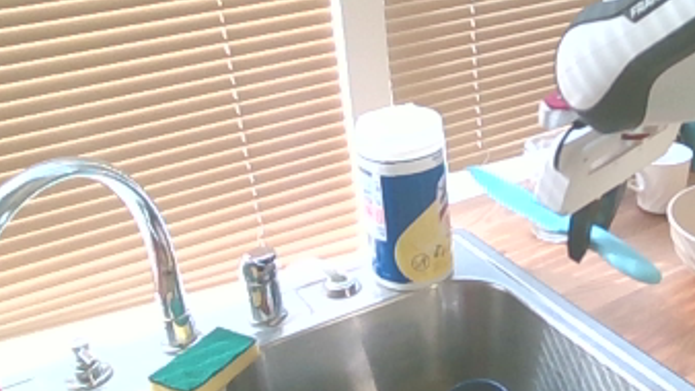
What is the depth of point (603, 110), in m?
0.60
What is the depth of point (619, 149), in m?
0.79
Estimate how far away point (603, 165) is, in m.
0.77
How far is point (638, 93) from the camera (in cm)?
58.6
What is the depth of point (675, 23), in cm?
53.5
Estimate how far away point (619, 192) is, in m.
0.85
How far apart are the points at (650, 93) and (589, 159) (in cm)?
15.7
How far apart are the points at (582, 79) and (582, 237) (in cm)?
28.2
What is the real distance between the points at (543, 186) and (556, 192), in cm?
1.4
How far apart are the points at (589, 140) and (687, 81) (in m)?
0.14
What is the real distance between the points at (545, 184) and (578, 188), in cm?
3.1
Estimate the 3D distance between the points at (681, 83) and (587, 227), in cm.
26.4
